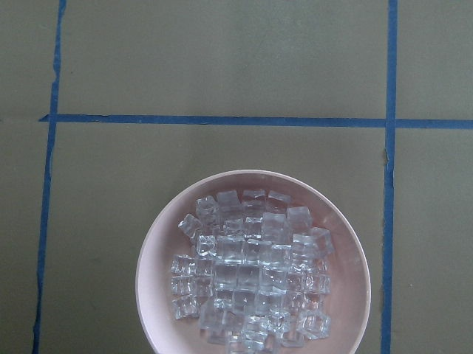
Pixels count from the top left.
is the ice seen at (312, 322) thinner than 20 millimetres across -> No
